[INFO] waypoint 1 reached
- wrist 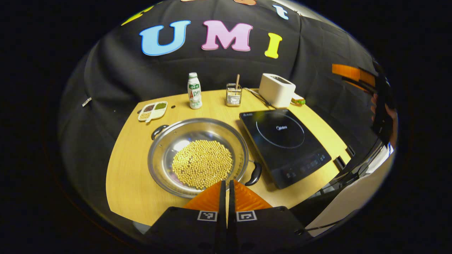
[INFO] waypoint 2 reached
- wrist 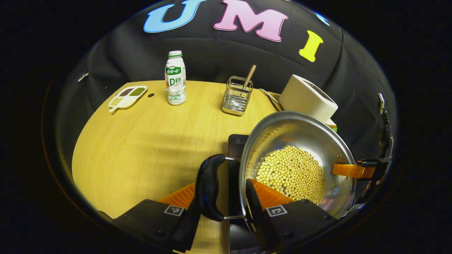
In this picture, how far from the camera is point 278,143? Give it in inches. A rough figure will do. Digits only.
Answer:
9
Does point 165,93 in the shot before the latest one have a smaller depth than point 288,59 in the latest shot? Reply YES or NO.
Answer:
NO
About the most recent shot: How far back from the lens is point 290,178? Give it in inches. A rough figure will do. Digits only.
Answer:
7
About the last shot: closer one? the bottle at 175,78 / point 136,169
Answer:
point 136,169
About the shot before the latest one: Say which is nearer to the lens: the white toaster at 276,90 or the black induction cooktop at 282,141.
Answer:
black induction cooktop
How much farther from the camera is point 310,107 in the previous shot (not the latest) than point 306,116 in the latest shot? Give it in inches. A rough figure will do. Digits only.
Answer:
25
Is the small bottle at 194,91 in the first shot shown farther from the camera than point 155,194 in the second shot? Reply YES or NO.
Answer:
YES
